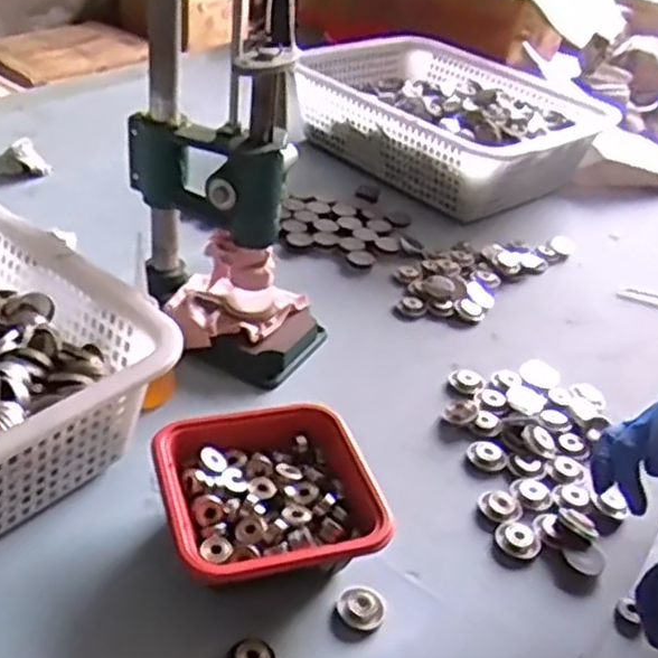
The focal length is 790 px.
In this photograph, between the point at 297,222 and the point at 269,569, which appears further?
the point at 297,222

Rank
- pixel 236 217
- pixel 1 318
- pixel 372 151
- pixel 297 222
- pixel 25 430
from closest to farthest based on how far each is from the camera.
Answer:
1. pixel 25 430
2. pixel 1 318
3. pixel 236 217
4. pixel 297 222
5. pixel 372 151

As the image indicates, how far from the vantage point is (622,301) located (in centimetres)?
95.9

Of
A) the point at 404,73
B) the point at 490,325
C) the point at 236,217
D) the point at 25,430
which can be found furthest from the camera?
the point at 404,73

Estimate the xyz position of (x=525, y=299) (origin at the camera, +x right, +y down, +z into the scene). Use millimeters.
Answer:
(234, -35, 947)

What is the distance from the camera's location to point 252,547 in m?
0.547

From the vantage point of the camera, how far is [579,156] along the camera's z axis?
1.161m

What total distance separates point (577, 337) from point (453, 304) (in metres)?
0.148

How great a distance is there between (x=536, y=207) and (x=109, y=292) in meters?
0.689

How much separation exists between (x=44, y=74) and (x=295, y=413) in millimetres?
1945

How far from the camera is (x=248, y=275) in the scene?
2.502ft

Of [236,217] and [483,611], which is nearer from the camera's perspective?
[483,611]

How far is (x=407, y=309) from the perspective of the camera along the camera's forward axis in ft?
2.948

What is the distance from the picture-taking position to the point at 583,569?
2.009 feet

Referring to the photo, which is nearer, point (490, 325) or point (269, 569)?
point (269, 569)

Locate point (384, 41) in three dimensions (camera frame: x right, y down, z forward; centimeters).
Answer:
(9.4, -48.9, 134.8)

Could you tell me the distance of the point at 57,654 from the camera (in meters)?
0.490

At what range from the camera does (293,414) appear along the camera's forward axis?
2.116ft

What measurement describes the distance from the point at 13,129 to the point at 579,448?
921 millimetres

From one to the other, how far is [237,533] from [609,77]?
1236 millimetres

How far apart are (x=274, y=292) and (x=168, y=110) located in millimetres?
207

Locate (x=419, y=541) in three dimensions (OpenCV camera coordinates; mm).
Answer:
(71, 167, 622)

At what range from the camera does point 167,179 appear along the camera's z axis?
0.755 metres
